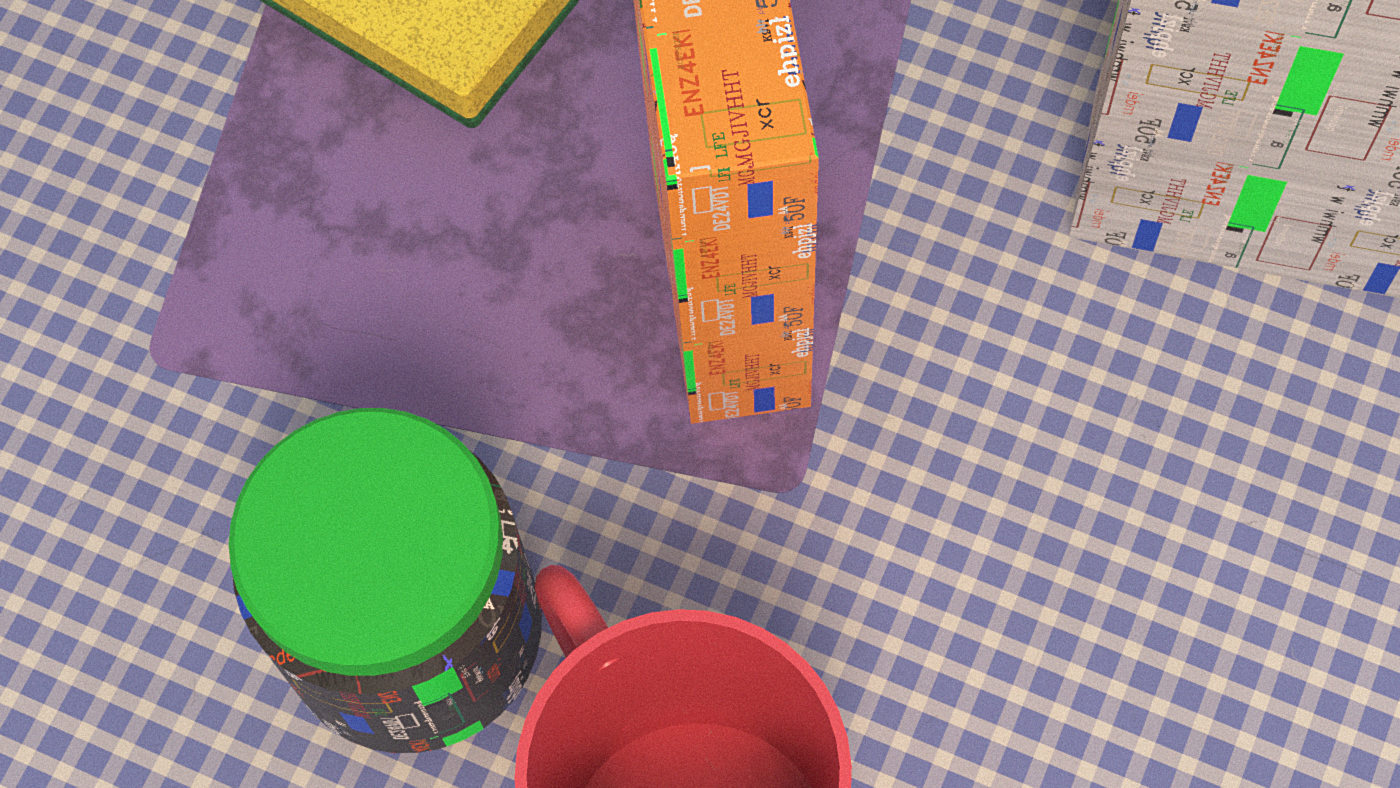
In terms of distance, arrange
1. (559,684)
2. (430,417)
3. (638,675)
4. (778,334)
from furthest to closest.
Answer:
(430,417)
(778,334)
(638,675)
(559,684)

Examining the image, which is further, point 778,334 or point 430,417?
point 430,417

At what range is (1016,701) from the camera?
69.3 cm

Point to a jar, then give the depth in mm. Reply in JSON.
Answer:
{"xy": [386, 579], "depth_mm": 613}

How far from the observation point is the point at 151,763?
27.34 inches

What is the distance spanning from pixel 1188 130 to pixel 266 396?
11.85 inches

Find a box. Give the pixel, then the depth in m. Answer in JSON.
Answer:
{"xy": [734, 198], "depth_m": 0.588}

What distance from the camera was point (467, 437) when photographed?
0.73 m

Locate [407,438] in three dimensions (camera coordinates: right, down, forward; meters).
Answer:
(-0.080, 0.012, 0.628)

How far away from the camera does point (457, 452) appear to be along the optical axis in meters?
0.63

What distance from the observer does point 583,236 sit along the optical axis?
755 mm

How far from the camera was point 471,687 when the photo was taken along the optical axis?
2.131ft

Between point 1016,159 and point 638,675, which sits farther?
point 1016,159

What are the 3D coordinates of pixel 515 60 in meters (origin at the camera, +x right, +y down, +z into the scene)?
(-0.062, -0.112, 0.768)

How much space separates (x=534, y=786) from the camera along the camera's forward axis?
23.33 inches

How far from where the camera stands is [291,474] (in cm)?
62.5

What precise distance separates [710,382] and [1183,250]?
0.16 meters

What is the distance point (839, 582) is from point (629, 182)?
155mm

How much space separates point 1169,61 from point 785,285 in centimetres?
12.4
